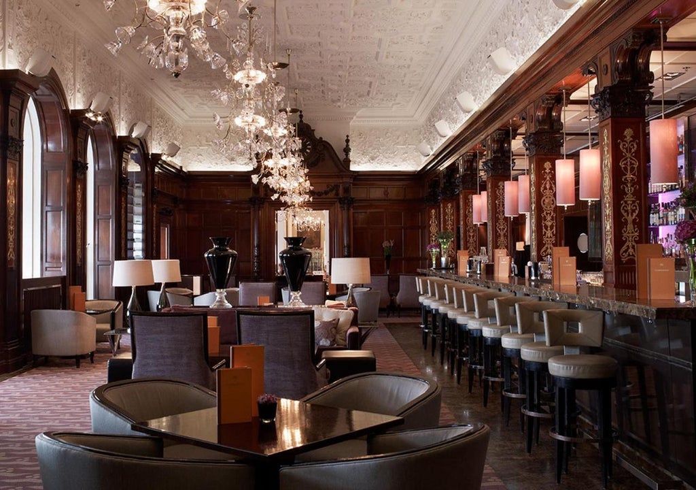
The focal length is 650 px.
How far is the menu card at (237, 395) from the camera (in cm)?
274.4
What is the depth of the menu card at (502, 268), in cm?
813.3
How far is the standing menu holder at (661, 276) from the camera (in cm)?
405.5
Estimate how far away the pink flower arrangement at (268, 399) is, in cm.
277.9
